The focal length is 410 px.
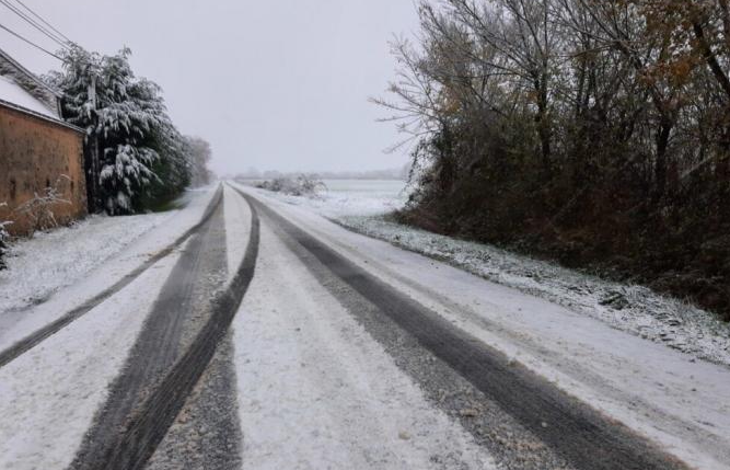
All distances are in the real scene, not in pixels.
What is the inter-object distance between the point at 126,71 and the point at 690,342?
25210 mm

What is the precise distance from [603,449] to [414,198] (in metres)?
14.9

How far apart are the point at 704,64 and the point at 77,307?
10.2 metres

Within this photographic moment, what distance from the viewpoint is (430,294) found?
6.05 m

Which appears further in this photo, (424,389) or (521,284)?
(521,284)

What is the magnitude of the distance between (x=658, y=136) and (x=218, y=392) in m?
8.98

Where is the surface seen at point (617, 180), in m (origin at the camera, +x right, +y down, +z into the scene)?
(5.26, -1.14, 8.43)

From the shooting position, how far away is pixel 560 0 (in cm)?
875

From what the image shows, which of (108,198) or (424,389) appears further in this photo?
(108,198)

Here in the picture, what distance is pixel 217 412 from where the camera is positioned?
2.97 m

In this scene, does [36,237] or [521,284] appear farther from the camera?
[36,237]

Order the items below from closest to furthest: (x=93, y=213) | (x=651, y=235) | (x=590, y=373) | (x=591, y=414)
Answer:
(x=591, y=414) → (x=590, y=373) → (x=651, y=235) → (x=93, y=213)

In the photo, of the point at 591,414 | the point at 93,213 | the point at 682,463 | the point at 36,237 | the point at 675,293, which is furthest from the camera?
the point at 93,213

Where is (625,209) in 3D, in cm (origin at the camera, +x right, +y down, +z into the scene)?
(515, -50, 802)

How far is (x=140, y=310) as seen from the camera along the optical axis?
207 inches

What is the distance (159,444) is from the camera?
262 cm

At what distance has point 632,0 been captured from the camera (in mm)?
6011

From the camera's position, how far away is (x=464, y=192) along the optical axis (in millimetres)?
13314

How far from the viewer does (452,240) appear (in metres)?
11.6

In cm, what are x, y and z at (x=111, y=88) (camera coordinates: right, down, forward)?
(-1319, -762, 2106)

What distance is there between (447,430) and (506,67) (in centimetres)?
1043

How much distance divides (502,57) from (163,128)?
18.5 m

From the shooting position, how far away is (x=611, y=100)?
8822 mm
